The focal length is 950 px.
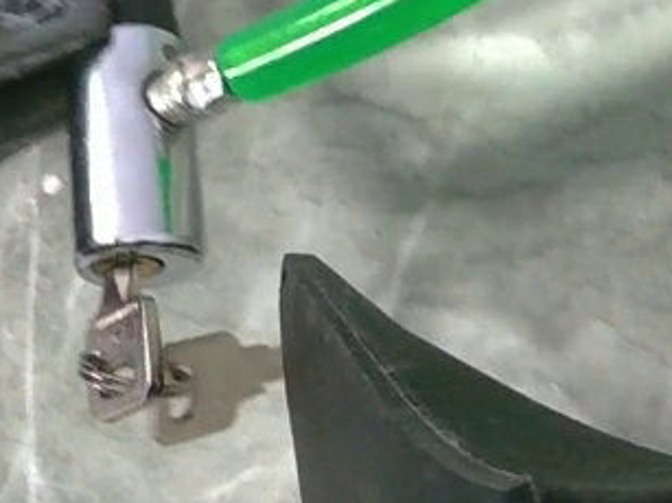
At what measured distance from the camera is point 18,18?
0.148 meters

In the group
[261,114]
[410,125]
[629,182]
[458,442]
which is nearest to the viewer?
[458,442]

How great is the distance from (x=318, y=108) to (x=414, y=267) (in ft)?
0.117

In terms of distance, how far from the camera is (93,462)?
23.3 cm

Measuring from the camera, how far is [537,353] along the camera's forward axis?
0.158m

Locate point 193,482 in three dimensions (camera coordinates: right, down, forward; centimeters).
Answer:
(-3.1, 5.0, 20.9)

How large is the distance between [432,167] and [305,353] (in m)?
0.055

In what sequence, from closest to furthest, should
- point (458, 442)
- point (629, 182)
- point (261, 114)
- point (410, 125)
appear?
point (458, 442)
point (629, 182)
point (410, 125)
point (261, 114)

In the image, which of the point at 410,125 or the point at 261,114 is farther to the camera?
the point at 261,114

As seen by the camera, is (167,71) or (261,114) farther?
(261,114)

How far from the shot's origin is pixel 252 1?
0.629 feet

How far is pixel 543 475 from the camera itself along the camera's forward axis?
0.228 feet

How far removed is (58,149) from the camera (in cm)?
23.7

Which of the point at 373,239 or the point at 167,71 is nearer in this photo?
the point at 167,71

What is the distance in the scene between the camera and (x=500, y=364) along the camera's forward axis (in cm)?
16.2

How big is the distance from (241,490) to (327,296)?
0.300 ft

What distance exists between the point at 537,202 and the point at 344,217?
38mm

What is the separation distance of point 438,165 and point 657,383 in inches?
1.85

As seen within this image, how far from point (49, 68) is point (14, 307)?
0.114 meters

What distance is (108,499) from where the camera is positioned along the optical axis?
0.229 m

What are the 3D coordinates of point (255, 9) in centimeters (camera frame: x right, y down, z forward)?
(-1.6, -4.9, 19.1)

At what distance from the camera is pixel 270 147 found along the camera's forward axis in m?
0.191

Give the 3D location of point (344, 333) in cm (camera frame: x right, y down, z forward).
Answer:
(0.0, 0.9, 10.9)
